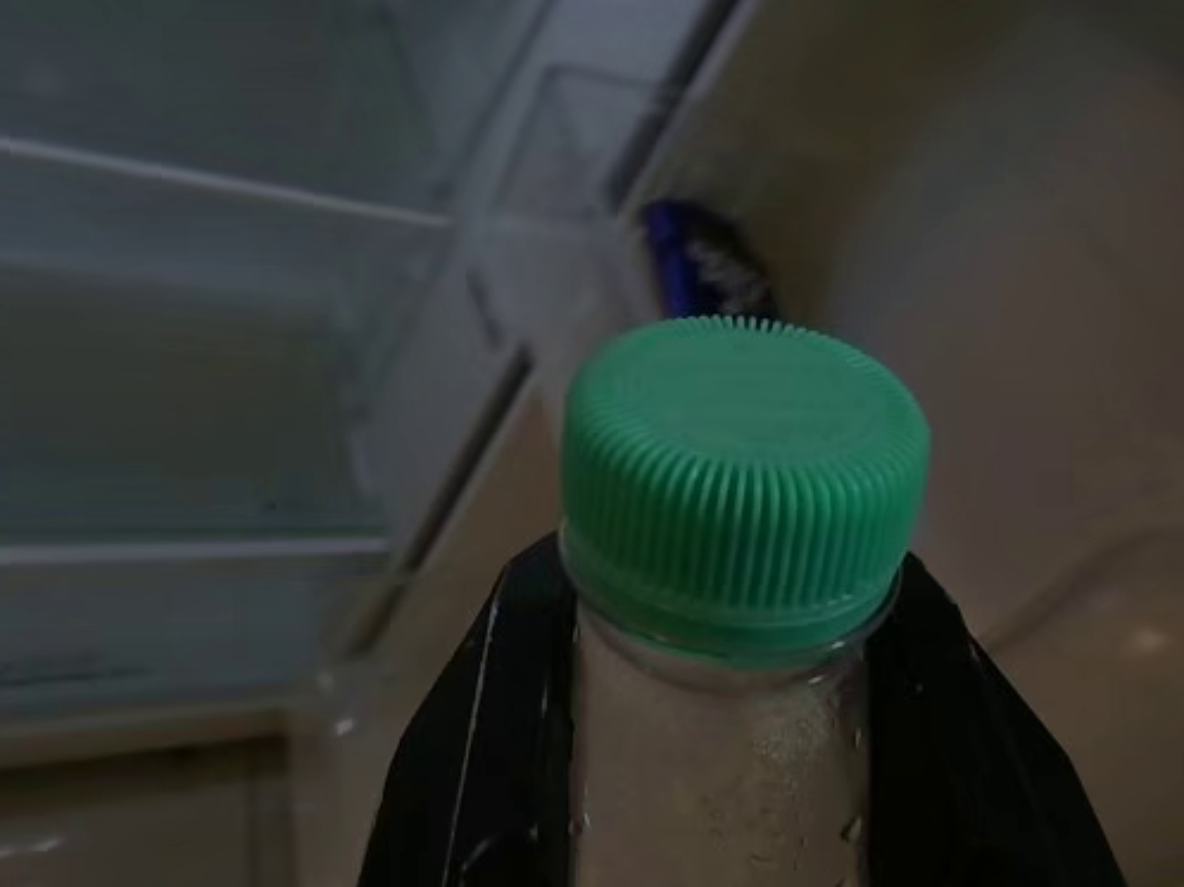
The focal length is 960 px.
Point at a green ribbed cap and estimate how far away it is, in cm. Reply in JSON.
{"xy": [742, 460], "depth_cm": 6.8}
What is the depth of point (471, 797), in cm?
7.3
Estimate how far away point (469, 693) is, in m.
0.079
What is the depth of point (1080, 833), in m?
0.071
